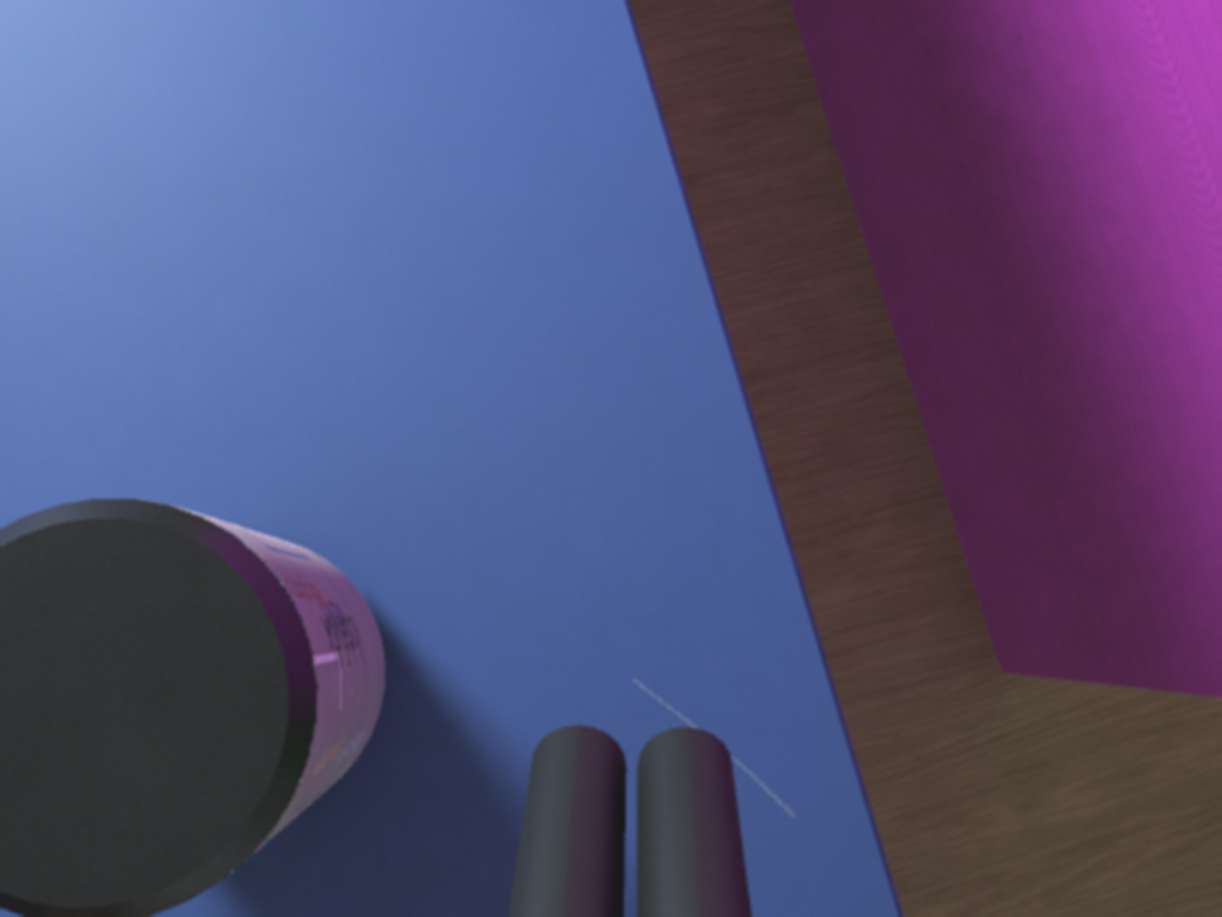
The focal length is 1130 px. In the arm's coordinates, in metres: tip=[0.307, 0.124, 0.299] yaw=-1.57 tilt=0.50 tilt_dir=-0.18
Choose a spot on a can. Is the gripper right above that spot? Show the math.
Can: at (165, 702)
Going straight down, the gripper lands at: (557, 664)
Offset right in the picture ~ -0.071 m
Offset up in the picture ~ -0.002 m
Picture right, in the arm's axes = (cos(yaw), sin(yaw)) = (cos(-1.57), sin(-1.57)) = (0.001, -1.000)
Picture up, in the arm's axes = (-sin(yaw), cos(yaw)) = (1.000, 0.001)
Move = offset right * picture right + offset up * picture up = -0.071 * (0.001, -1.000) + (-0.002) * (1.000, 0.001) = (-0.002, 0.071) m
Target = tip + move = (0.307, 0.124) + (-0.002, 0.071) = (0.305, 0.195) m
Distance to move = sqrt((-0.002)**2 + 0.071**2) = 0.071 m
Lined up (within 0.02 m)? 0.071 >= 0.02, so no
